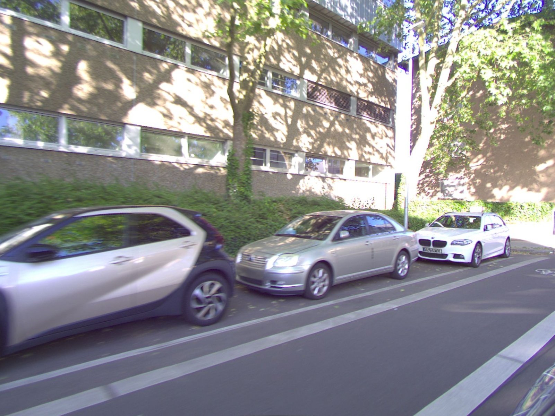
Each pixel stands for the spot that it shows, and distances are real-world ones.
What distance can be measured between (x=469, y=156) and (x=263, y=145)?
655 inches

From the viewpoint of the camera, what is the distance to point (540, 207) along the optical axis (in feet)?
57.0

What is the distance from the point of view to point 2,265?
312 centimetres

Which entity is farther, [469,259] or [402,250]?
[469,259]

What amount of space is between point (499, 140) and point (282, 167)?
1544 centimetres

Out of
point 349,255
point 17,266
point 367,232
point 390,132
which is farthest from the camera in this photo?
point 390,132

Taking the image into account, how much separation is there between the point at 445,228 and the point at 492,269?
1.66m

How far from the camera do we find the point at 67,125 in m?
11.6

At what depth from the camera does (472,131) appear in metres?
21.4

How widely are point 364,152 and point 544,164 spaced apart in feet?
36.6

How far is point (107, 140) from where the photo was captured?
1448cm

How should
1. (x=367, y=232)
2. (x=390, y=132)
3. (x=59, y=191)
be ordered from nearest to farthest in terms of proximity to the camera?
(x=367, y=232)
(x=59, y=191)
(x=390, y=132)

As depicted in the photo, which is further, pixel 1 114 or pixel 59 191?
pixel 1 114

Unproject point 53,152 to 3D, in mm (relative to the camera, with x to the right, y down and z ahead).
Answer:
(-7210, -1733, 11074)

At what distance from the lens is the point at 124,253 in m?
3.79

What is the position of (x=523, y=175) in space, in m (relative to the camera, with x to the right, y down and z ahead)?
(15.89, -2.00, 22.19)

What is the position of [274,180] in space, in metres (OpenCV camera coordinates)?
(-0.14, -1.30, 17.06)

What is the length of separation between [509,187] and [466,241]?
1727 cm

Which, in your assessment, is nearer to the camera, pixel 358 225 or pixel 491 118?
pixel 358 225

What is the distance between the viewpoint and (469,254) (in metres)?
9.00

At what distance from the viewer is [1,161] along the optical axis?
10.3 metres

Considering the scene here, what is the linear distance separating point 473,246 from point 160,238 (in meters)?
8.13

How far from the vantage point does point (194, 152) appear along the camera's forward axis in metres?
17.9
